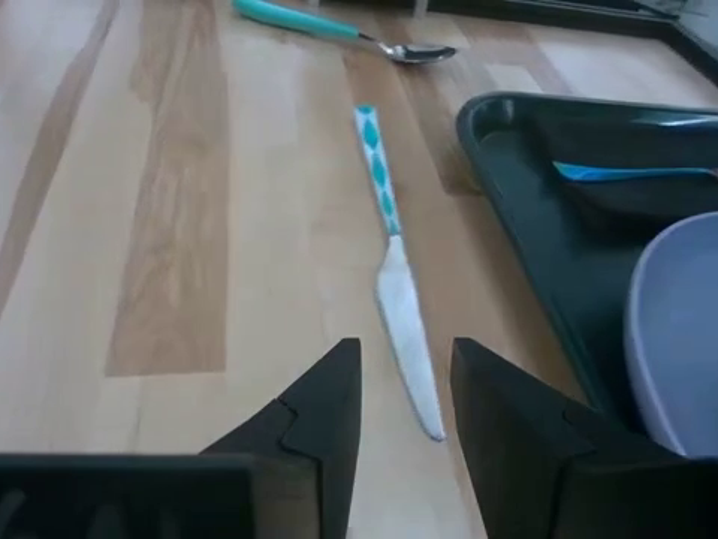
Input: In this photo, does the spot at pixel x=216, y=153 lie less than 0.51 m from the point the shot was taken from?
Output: yes
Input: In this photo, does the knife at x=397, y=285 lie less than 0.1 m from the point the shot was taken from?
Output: no
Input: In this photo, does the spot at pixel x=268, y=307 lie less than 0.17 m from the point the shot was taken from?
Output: no
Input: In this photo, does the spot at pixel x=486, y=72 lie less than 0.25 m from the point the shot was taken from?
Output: no
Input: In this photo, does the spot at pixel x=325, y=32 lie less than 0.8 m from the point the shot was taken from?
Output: yes
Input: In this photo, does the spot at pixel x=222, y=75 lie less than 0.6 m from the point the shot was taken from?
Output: yes
